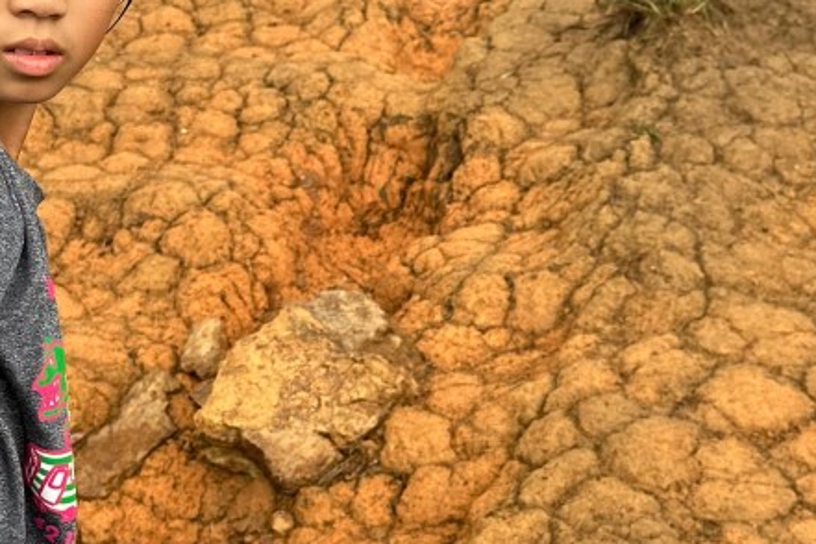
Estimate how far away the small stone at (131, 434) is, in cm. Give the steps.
Opposite edges: (172, 378), (76, 479)
Actual span ≈ 27.0 cm
Span in pixels = √((172 - 76)² + (479 - 378)²) = 139 px
Focal length ≈ 1420 px
Depth = focal length × actual span / span in pixels = 1420 × 27.0 / 139 = 275.8 cm
